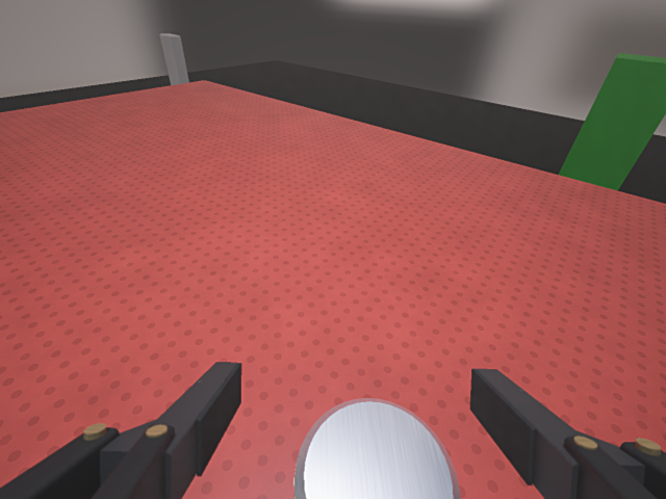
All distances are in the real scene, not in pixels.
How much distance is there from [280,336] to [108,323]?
17.1 centimetres

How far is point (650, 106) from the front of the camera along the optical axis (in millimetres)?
1690

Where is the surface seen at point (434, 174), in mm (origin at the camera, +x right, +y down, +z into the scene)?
(198, -147, 656)

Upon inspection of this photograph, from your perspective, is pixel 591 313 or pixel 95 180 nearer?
pixel 591 313

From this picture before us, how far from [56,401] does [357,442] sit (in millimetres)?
268

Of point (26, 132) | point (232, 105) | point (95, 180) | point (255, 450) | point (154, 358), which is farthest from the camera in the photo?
point (232, 105)

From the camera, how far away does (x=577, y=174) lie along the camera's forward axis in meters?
2.008

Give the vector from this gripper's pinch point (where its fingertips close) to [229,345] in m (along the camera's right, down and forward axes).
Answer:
(-0.108, 0.037, 0.186)

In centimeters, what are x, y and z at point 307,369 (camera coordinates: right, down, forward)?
(-2.3, 10.9, 30.4)

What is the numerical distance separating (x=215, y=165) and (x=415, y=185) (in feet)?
1.231

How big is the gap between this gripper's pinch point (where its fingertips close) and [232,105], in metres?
0.996

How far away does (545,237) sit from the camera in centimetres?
49.7

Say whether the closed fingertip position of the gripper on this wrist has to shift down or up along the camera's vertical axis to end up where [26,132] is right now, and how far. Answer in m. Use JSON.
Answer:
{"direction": "up", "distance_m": 0.305}

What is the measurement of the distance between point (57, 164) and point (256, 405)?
614 mm

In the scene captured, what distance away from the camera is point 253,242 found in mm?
451

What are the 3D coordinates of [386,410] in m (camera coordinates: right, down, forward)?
(0.024, 0.073, 0.153)

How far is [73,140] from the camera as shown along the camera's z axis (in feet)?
2.290

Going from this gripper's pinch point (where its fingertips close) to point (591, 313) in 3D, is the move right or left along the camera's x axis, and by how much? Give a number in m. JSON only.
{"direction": "right", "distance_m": 0.281}

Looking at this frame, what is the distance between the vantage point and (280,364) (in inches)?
12.08

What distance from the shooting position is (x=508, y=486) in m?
0.239

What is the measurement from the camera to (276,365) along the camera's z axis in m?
0.306

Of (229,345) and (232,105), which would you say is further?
(232,105)

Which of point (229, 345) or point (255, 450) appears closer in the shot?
point (255, 450)

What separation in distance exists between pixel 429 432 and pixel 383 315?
214 mm

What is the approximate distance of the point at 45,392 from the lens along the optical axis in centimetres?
27.6

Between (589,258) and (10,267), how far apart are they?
2.388 ft

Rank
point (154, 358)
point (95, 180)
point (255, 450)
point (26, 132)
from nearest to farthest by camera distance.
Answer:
point (255, 450) → point (154, 358) → point (95, 180) → point (26, 132)
